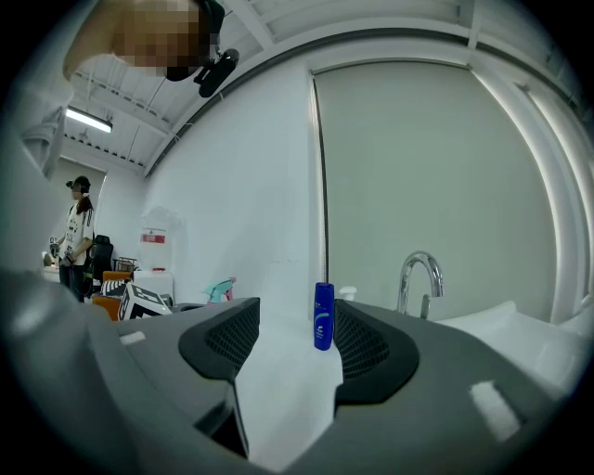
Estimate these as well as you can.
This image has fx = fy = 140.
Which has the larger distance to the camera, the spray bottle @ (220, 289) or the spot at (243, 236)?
The more distant is the spot at (243, 236).

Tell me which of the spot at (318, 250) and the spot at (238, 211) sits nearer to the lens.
The closer one is the spot at (318, 250).

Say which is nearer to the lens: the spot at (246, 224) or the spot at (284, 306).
I'd say the spot at (284, 306).

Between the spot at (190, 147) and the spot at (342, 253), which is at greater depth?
The spot at (190, 147) is further away.

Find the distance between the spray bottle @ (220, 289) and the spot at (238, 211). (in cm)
Straight line: 42.2 cm.

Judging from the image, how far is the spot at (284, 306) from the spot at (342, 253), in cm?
The distance is about 29.4 cm.

